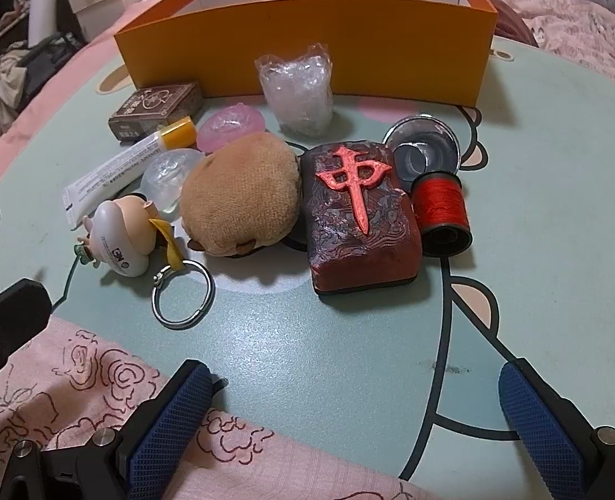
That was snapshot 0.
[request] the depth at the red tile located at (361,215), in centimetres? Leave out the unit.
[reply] 10.9
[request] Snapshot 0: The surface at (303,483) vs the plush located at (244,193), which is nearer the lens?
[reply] surface at (303,483)
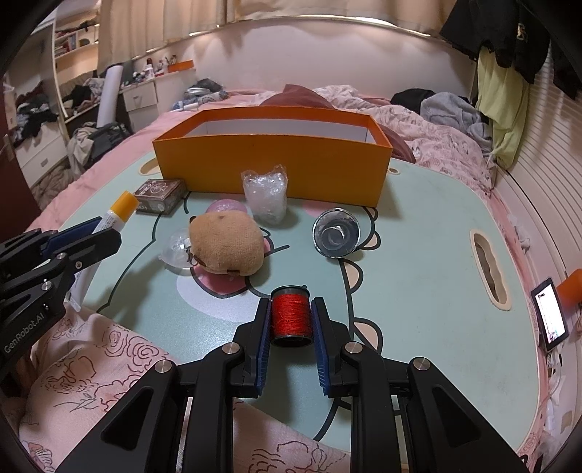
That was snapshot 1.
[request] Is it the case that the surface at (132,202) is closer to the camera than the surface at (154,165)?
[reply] yes
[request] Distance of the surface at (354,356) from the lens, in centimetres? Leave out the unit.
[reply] 6.9
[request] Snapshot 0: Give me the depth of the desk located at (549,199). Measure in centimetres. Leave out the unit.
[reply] 13.8
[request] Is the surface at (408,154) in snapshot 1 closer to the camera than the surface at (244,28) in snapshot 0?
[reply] no
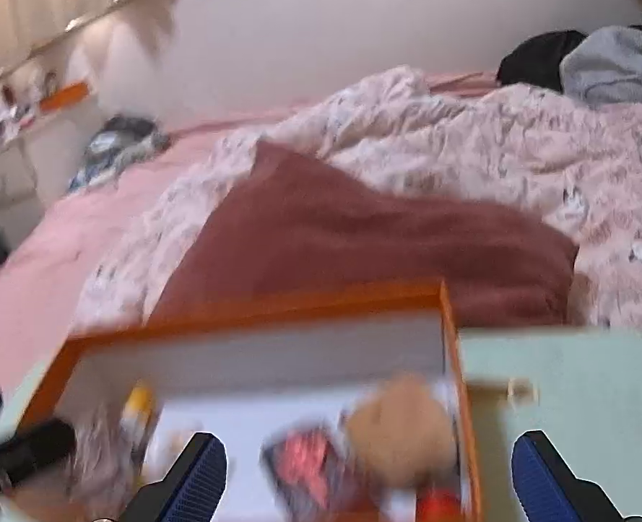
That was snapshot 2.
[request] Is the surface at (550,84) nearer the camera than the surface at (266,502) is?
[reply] no
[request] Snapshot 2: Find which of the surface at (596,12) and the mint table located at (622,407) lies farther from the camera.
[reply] surface at (596,12)
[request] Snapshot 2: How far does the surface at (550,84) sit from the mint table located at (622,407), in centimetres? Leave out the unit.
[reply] 98.2
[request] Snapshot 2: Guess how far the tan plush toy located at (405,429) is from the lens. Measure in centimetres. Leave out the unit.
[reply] 19.2
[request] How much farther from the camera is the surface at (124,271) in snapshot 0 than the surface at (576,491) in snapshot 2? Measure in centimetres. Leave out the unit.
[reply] 5.9
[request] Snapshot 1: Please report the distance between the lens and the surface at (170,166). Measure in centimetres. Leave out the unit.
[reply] 20.9
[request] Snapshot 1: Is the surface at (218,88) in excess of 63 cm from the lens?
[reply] yes
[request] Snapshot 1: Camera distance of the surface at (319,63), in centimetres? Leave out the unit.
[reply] 99.0
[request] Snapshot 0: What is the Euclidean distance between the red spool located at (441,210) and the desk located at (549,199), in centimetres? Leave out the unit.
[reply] 7.7
